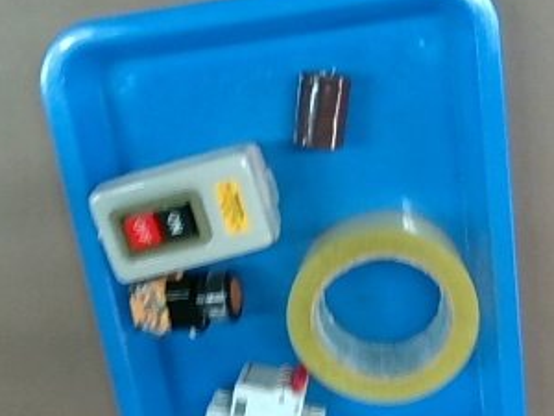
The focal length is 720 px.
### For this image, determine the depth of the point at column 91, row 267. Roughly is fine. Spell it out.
forty-five centimetres

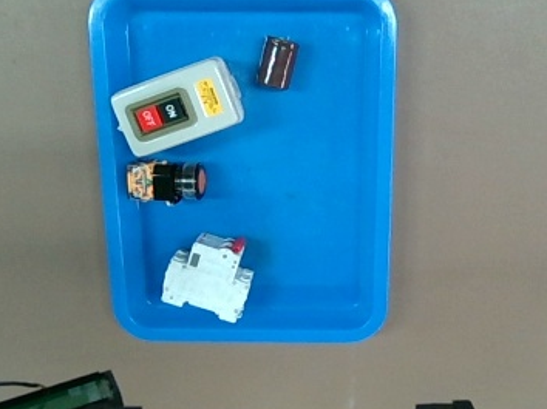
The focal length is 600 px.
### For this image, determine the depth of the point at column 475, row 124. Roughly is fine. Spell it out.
fifty-five centimetres

